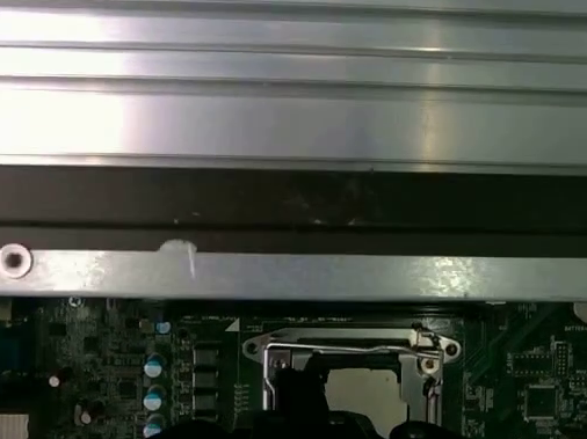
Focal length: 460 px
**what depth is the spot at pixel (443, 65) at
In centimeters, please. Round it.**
The spot at pixel (443, 65) sits about 24 cm away.

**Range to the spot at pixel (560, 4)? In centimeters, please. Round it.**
Somewhere near 24 cm.

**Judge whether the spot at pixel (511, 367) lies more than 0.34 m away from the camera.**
no

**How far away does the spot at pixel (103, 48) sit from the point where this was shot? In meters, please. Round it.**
Roughly 0.22 m from the viewpoint.

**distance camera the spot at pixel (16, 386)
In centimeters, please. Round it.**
I'd say 20 cm.

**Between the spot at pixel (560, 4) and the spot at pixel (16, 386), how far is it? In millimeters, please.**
324 mm

